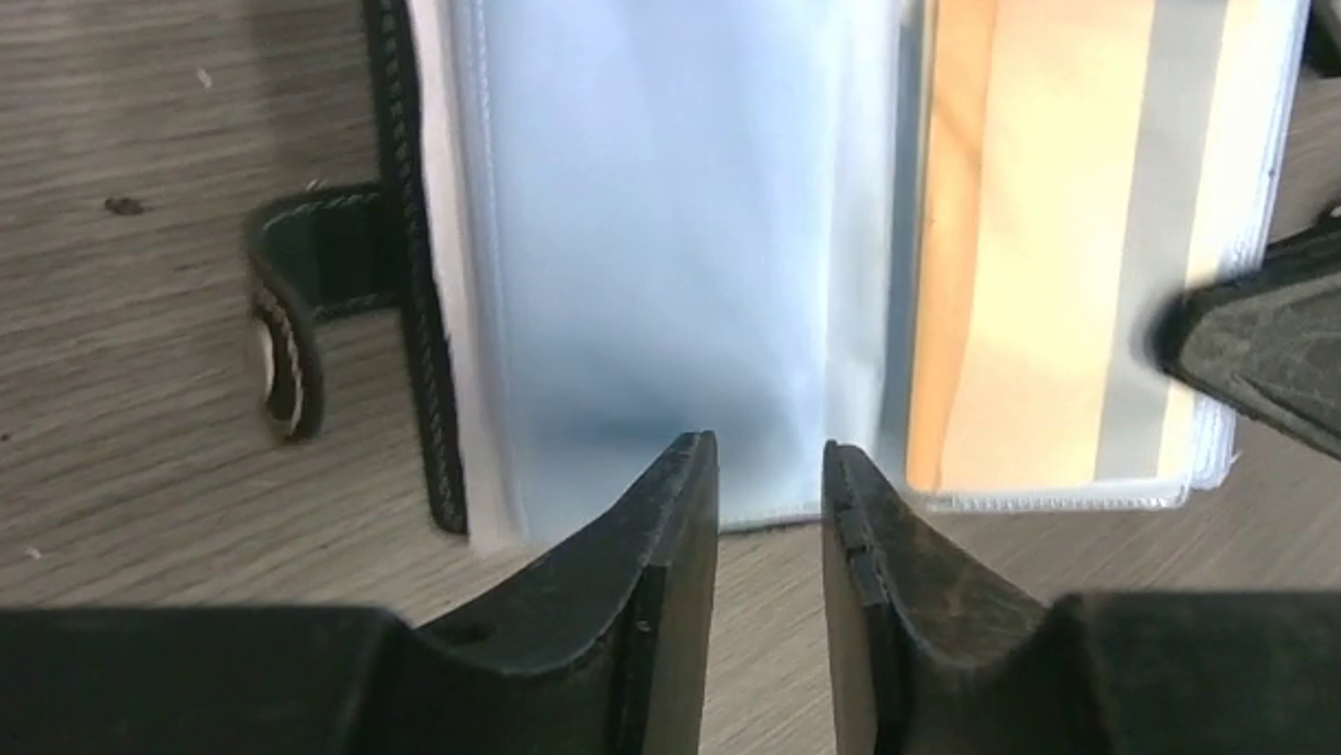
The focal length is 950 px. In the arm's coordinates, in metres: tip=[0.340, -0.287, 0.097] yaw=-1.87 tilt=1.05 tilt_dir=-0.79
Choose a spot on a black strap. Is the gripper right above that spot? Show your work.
Black strap: pixel (325, 257)
Spot straight below the gripper: (733, 454)
Offset right in the image ≈ -0.046 m
Offset up in the image ≈ 0.034 m
Image right, in the arm's axes = (cos(yaw), sin(yaw)) = (cos(-1.87), sin(-1.87)) = (-0.295, -0.956)
Image up, in the arm's axes = (-sin(yaw), cos(yaw)) = (0.956, -0.295)
Move = offset right · image right + offset up · image up = -0.046 · (-0.295, -0.956) + 0.034 · (0.956, -0.295) = (0.046, 0.034) m
New position = tip + move = (0.340, -0.287) + (0.046, 0.034) = (0.386, -0.253) m
Length of the move = √(0.046² + 0.034²) = 0.057 m
Lined up (within 0.02 m)? 0.057 ≥ 0.02, so no
